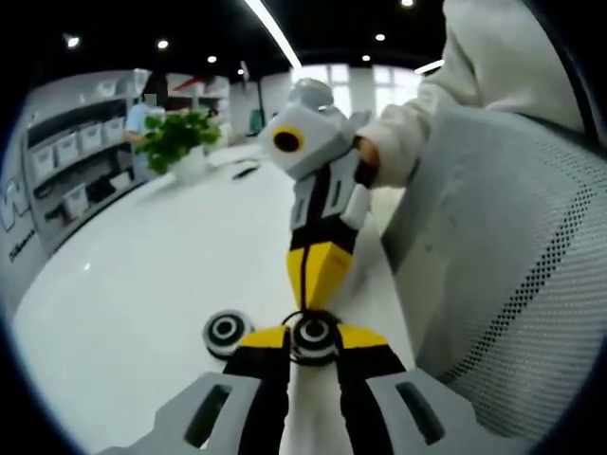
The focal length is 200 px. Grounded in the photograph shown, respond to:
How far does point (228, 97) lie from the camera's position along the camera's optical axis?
3.550m

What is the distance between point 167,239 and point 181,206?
0.173m

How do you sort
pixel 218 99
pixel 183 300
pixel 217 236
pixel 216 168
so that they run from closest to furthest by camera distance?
pixel 183 300 < pixel 217 236 < pixel 216 168 < pixel 218 99

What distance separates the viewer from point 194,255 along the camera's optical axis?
0.248 m

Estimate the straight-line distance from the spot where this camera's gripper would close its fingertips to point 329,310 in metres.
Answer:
0.052

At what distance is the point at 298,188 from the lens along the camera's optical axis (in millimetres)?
204

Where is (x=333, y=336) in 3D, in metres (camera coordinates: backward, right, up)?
(-0.120, 0.016, -0.068)

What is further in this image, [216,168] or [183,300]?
[216,168]

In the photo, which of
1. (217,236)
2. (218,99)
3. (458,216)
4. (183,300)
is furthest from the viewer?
(218,99)

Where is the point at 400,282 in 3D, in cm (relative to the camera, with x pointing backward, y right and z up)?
(-20.1, 10.0, -5.6)

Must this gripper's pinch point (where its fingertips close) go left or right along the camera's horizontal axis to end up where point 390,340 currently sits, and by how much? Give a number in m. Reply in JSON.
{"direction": "right", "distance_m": 0.059}

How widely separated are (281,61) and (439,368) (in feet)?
18.466

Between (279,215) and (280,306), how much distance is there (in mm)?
183

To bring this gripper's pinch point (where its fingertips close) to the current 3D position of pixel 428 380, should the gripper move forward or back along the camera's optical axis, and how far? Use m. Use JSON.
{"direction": "back", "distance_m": 0.068}

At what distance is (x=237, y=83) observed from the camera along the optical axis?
3.724 meters

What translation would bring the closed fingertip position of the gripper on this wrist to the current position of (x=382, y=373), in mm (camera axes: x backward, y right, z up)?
(56, 24, 5)

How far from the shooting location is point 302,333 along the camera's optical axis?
126mm

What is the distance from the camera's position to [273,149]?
0.168 meters

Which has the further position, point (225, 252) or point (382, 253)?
point (225, 252)

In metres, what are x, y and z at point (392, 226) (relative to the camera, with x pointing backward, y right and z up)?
(-0.248, 0.108, 0.008)

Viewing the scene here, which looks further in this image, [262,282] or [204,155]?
[204,155]

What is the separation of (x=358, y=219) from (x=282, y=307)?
0.101 m

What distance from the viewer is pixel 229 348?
0.117 meters

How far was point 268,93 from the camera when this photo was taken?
4069 mm

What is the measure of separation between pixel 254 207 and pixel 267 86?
5.175m

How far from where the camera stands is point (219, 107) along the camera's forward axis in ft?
11.174

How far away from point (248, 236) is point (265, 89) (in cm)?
527.6
